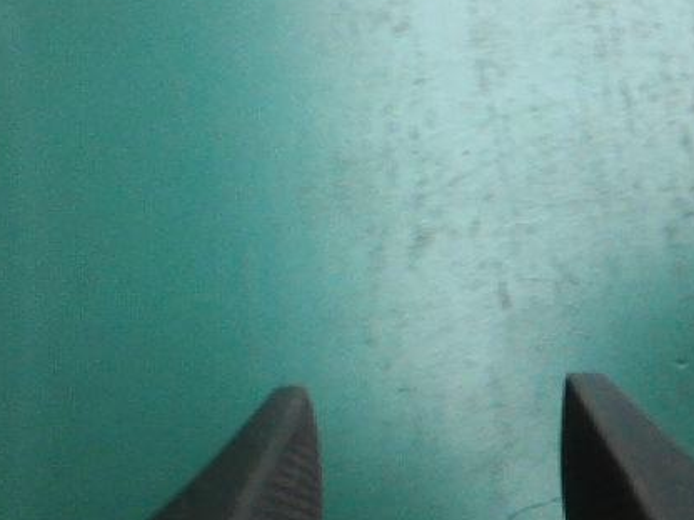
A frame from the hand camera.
Question: teal-green cover visible? Write 1 for yes and 0 for no.
Answer: 1

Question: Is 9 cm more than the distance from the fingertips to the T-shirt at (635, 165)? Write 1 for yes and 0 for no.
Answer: Not in the image

